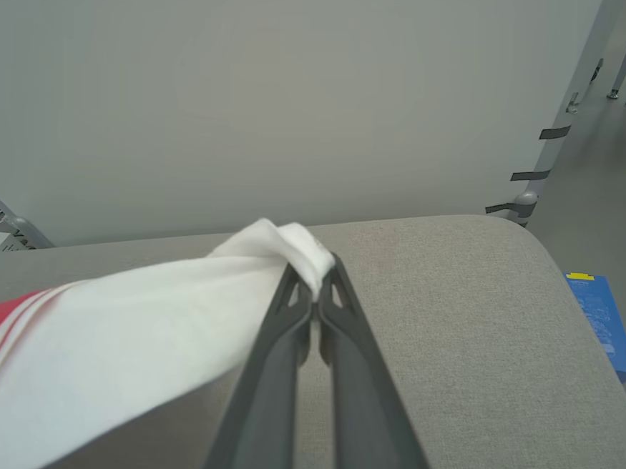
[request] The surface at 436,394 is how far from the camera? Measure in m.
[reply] 0.359
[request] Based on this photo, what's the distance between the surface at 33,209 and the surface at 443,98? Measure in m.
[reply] 0.937
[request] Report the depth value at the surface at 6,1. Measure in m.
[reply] 0.459
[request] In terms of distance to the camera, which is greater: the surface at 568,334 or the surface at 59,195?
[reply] surface at 59,195
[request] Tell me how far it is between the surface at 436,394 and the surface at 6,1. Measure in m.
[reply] 0.756
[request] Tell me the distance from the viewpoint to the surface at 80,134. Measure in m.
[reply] 0.634
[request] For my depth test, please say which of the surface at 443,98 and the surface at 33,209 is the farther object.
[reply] surface at 33,209
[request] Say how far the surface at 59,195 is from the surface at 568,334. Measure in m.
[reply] 0.963
